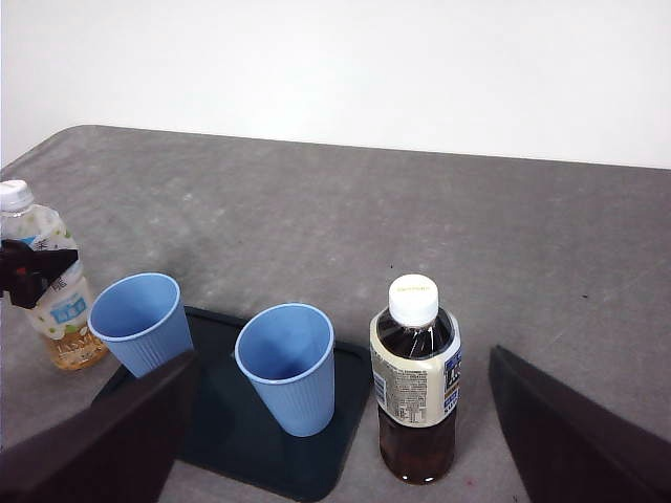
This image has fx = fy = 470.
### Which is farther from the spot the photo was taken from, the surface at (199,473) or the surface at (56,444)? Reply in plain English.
My answer is the surface at (199,473).

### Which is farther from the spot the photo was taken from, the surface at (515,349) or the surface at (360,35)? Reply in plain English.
My answer is the surface at (360,35).

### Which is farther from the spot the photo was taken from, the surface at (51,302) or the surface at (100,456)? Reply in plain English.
My answer is the surface at (51,302).

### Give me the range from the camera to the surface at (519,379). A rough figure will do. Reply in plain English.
Around 10 cm.

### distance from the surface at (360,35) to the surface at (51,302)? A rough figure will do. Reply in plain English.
Looks like 54 cm.

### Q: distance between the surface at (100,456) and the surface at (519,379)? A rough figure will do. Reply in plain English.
Somewhere around 8 cm.

